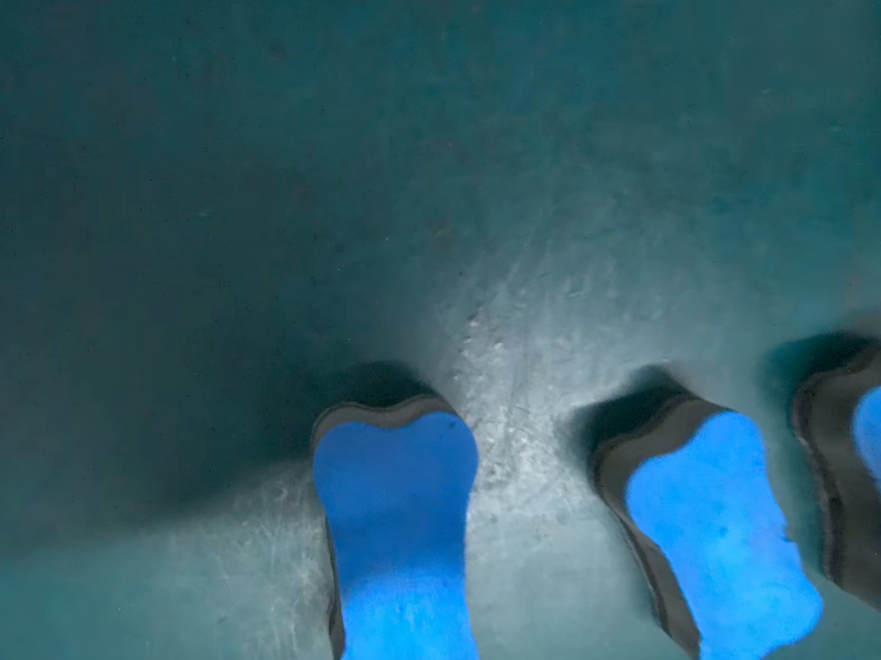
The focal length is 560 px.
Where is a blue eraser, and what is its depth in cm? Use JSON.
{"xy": [400, 551], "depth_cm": 12.9}
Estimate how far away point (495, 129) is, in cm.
12.7
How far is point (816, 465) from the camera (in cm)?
16.3
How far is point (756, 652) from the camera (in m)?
0.153
